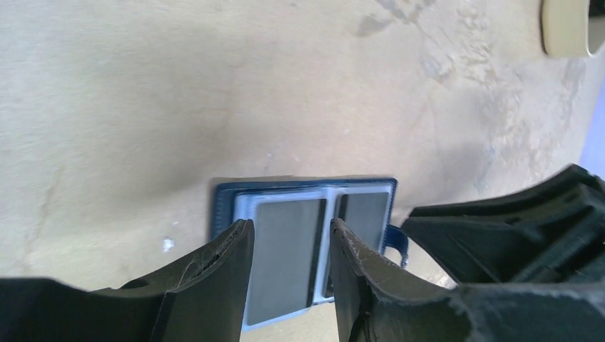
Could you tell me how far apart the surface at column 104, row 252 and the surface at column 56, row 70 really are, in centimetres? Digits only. 8.7
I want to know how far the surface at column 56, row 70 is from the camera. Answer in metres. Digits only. 0.127
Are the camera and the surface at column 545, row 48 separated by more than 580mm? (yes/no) no
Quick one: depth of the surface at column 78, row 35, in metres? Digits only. 0.128
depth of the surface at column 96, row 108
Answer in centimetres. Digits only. 13.7
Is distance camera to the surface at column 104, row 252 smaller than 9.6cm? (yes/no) no
